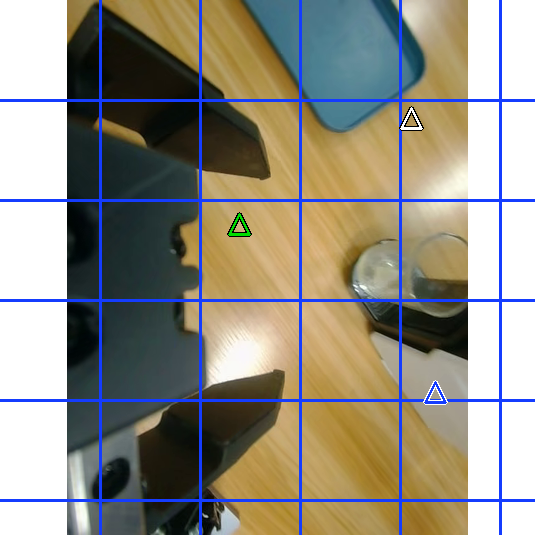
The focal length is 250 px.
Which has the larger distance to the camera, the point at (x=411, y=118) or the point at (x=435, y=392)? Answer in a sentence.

Between the point at (x=411, y=118) and the point at (x=435, y=392), the one lying at greater depth is the point at (x=411, y=118).

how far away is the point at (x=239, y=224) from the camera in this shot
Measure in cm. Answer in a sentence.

From the lens, the point at (x=239, y=224) is about 29.2 centimetres away.

